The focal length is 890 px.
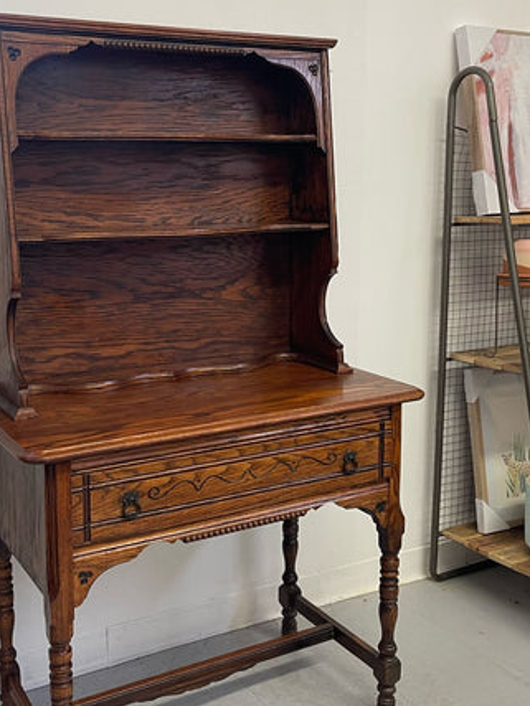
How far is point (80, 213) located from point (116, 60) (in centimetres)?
39

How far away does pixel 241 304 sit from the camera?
2426 mm

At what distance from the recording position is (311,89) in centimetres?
224

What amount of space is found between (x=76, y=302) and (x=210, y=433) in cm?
54

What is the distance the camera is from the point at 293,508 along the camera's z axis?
2.08 meters

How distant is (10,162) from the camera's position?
184 cm

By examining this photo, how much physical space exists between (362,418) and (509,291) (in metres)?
1.20

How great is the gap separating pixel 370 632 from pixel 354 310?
960mm

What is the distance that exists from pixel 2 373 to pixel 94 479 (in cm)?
42

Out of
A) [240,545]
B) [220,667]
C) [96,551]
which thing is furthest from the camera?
[240,545]

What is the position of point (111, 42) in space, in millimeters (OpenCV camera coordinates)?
(-338, -687, 1918)

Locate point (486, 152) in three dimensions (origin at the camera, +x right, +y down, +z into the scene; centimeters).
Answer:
(68, -62, 279)

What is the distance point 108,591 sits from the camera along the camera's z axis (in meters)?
2.46

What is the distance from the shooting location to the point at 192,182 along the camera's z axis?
7.54 ft

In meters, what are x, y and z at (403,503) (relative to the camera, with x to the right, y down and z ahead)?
(0.46, 0.50, 3.04)

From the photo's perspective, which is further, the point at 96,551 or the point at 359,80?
the point at 359,80

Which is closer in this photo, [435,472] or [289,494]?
[289,494]

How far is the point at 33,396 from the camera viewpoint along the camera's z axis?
6.92ft

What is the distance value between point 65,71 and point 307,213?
0.73 meters

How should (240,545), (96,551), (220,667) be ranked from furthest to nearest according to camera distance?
(240,545)
(220,667)
(96,551)

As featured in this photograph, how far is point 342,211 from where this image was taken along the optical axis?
8.87 feet

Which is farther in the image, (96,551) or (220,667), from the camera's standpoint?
(220,667)

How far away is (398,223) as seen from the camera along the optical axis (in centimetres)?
282
